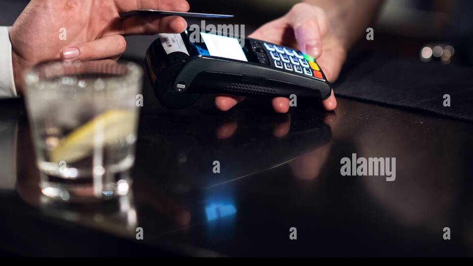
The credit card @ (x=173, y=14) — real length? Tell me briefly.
Roughly 90 mm.
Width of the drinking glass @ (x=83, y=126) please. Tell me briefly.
Looks like 90 mm.
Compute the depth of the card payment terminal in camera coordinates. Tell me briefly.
Looks like 759 mm.
